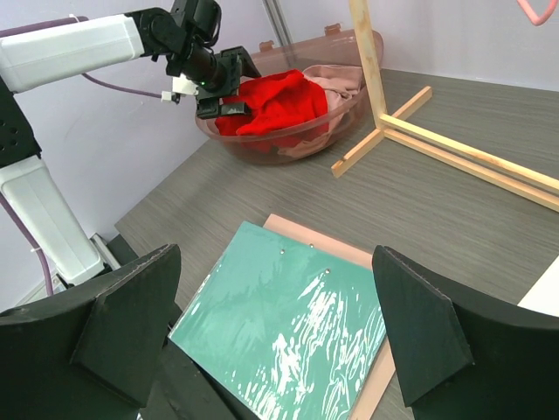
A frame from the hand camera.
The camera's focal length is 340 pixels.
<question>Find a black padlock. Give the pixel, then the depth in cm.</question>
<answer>not in the image</answer>
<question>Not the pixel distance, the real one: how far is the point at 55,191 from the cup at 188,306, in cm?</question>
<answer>not in view</answer>
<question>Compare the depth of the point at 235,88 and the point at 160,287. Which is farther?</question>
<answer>the point at 235,88</answer>
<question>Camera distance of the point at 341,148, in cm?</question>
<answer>around 69.6 cm</answer>
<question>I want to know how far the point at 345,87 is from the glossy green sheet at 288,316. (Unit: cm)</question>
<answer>around 50.0 cm</answer>
